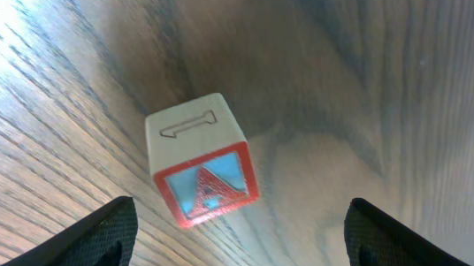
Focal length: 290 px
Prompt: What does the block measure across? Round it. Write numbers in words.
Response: Three centimetres.

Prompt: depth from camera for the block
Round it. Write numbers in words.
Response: Eight centimetres.

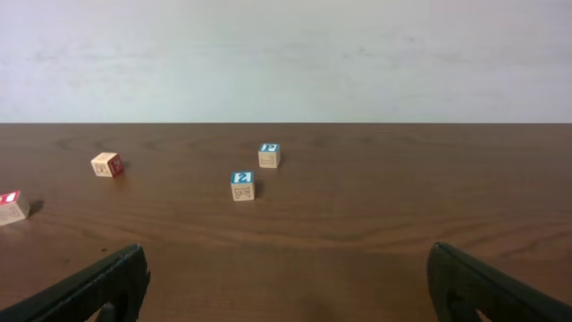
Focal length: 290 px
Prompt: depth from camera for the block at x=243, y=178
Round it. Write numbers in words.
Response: Forty centimetres.

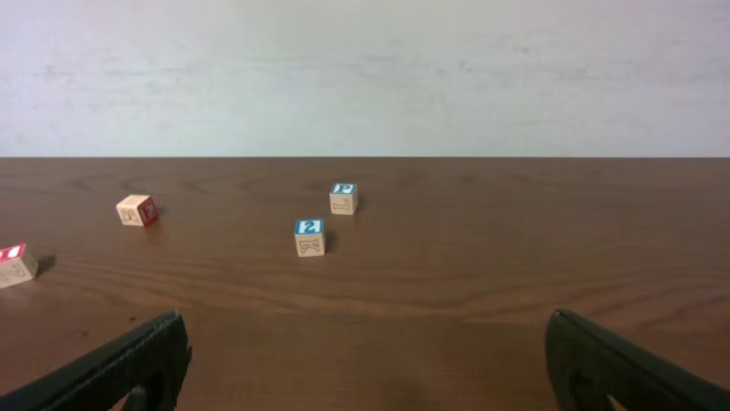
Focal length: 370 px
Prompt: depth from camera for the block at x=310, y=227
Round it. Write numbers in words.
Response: Forty centimetres.

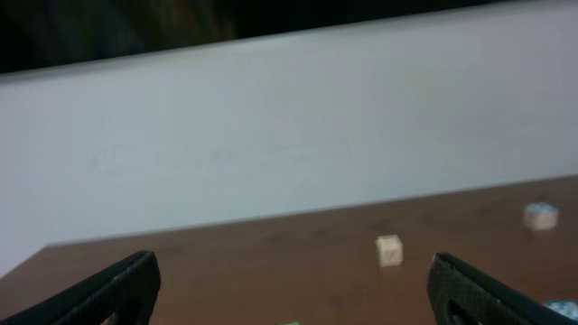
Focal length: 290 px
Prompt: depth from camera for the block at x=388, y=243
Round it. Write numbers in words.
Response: Forty-four centimetres.

